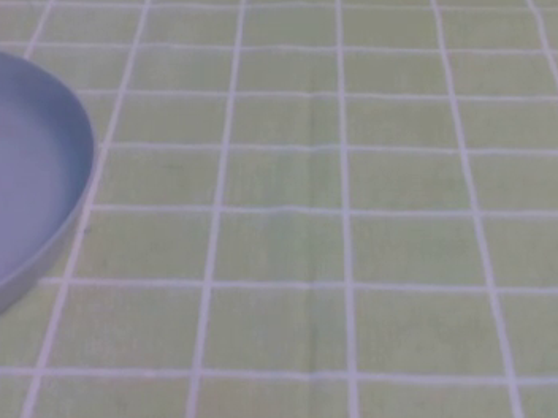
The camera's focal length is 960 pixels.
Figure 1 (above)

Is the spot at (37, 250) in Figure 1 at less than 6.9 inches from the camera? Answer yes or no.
no

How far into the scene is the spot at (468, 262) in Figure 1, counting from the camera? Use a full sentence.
The spot at (468, 262) in Figure 1 lies at roughly 14.5 inches from the camera.

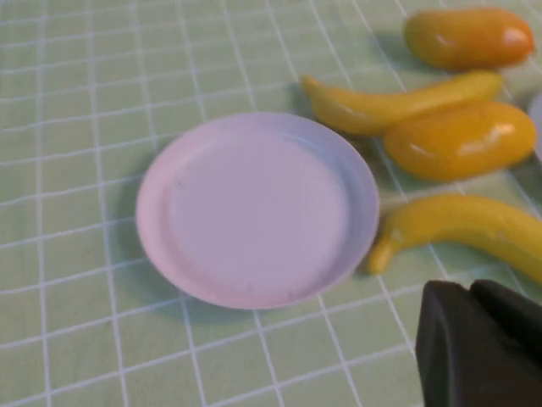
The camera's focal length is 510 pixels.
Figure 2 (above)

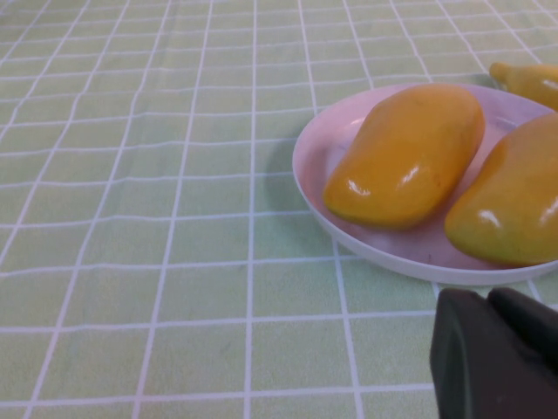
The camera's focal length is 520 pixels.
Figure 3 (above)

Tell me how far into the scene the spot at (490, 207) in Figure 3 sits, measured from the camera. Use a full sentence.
Relative to the camera, the spot at (490, 207) in Figure 3 sits at a depth of 10.1 inches.

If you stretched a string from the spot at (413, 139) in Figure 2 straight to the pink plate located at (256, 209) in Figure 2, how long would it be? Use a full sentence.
The vector from the spot at (413, 139) in Figure 2 to the pink plate located at (256, 209) in Figure 2 has a length of 5.4 inches.

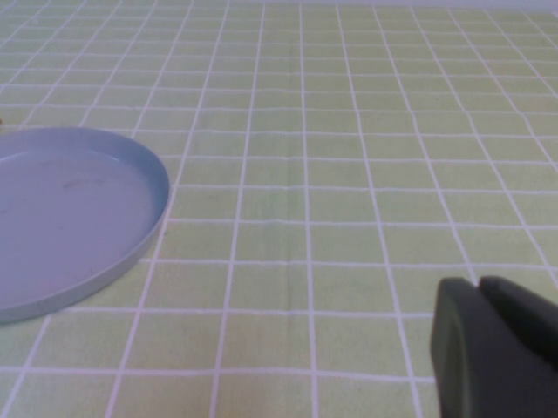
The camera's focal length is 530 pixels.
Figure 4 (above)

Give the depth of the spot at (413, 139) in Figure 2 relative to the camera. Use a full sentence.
The spot at (413, 139) in Figure 2 lies at roughly 16.1 inches from the camera.

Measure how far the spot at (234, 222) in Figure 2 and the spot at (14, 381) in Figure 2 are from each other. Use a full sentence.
Going straight from the spot at (234, 222) in Figure 2 to the spot at (14, 381) in Figure 2 covers 7.4 inches.

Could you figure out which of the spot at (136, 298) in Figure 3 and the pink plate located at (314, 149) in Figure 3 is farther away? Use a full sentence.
Of the spot at (136, 298) in Figure 3 and the pink plate located at (314, 149) in Figure 3, the more distant from the viewpoint is the pink plate located at (314, 149) in Figure 3.

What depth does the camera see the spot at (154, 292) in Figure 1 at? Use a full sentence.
In camera coordinates, the spot at (154, 292) in Figure 1 has a depth of 13.9 inches.

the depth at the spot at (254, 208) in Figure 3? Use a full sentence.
The depth of the spot at (254, 208) in Figure 3 is 13.1 inches.

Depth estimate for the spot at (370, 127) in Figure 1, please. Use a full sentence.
The camera's distance to the spot at (370, 127) in Figure 1 comes out to 17.4 inches.

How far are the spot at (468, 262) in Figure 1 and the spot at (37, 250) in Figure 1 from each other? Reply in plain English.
Straight-line distance, the spot at (468, 262) in Figure 1 to the spot at (37, 250) in Figure 1: 6.5 inches.

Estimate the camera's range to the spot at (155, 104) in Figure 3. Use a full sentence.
As far as I can tell, the spot at (155, 104) in Figure 3 is 17.1 inches from the camera.

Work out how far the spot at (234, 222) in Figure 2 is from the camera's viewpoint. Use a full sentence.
In camera coordinates, the spot at (234, 222) in Figure 2 has a depth of 16.1 inches.

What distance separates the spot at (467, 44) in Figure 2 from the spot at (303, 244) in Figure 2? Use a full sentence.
Measured point to point, the spot at (467, 44) in Figure 2 and the spot at (303, 244) in Figure 2 are 9.8 inches apart.

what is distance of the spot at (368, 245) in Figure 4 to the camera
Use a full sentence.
Looking through the camera, the spot at (368, 245) in Figure 4 is about 14.7 inches away.

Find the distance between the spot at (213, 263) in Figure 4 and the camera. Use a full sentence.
Measured from the camera, the spot at (213, 263) in Figure 4 is 14.1 inches away.

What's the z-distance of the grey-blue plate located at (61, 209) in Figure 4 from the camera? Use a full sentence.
The grey-blue plate located at (61, 209) in Figure 4 lies at roughly 15.8 inches from the camera.

